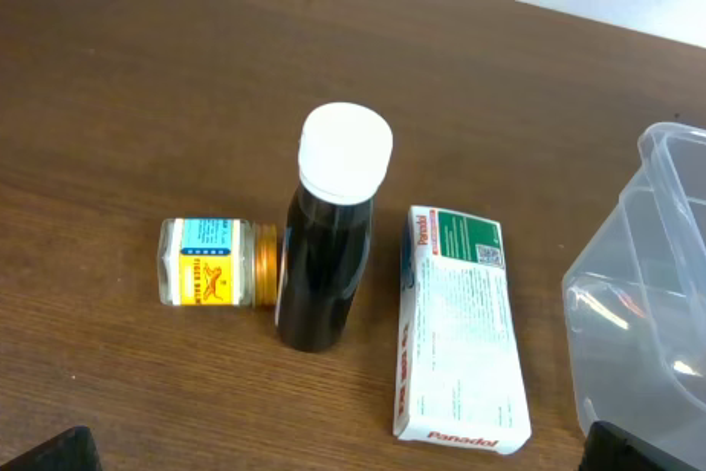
Judging by the photo, is the white cap at pixel (x=346, y=142) more to the left or more to the right than the green label at pixel (x=471, y=243)?
left
In relation to the container at pixel (x=699, y=277), is the white cap at pixel (x=346, y=142) right or left in the image?
left
So if the arm pushes the gripper 60 mm forward, do the fingertips end up past the container at pixel (x=699, y=277) or not? (yes/no)
no
Horizontally in the photo, is the path from the small yellow-labelled jar at pixel (x=216, y=251) to the green label at pixel (x=471, y=243) to the right or to the left?
right
Would carrying the green label at pixel (x=471, y=243) to the white cap at pixel (x=346, y=142) move it farther from the camera or closer to the camera?
closer
Is 70 mm forward too short, in the sense that the gripper's fingertips would stop short of the small yellow-labelled jar at pixel (x=216, y=251)? (yes/no)
yes
